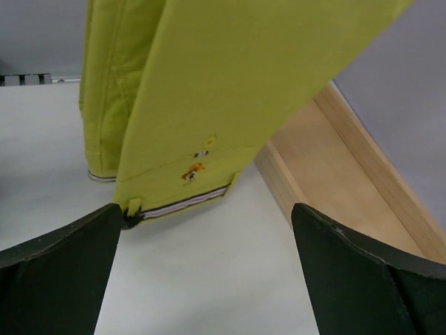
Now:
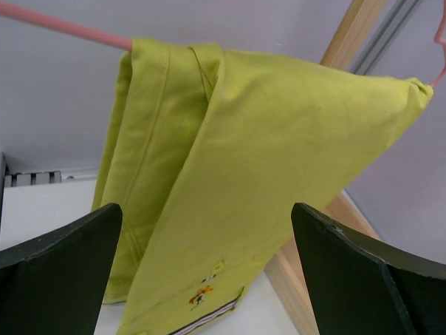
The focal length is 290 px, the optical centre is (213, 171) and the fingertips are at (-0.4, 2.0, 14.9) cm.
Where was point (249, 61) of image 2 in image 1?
out of view
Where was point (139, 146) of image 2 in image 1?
out of view
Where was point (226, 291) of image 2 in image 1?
[217, 174]
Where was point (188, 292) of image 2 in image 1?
[180, 165]
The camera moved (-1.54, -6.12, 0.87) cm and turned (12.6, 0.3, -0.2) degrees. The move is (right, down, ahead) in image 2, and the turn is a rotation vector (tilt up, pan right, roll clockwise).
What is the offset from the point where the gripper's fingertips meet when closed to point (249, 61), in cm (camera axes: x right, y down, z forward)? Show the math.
Match in image 1: out of view, so can't triangulate
Depth by eye ≈ 15.5 cm
Right of the camera = (x - centre x) · depth / focal length = (249 - 213) · 15.5 / 290 = 1.9 cm
Down from the camera = (y - centre y) · depth / focal length = (61 - 171) · 15.5 / 290 = -5.9 cm
Offset = (right, down, depth) - fingertips = (1.9, -5.9, 15.5) - (-0.4, 2.0, 14.9) = (2.3, -7.9, 0.6) cm
Between the fingers? no
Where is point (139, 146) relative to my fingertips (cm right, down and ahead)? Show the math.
Match in image 1: out of view, so can't triangulate
Depth by eye ≈ 15.4 cm
Right of the camera = (x - centre x) · depth / focal length = (139 - 213) · 15.4 / 290 = -3.9 cm
Down from the camera = (y - centre y) · depth / focal length = (146 - 171) · 15.4 / 290 = -1.3 cm
Offset = (right, down, depth) - fingertips = (-3.9, -1.3, 15.4) - (-0.4, 2.0, 14.9) = (-3.5, -3.3, 0.5) cm
Between the fingers? no
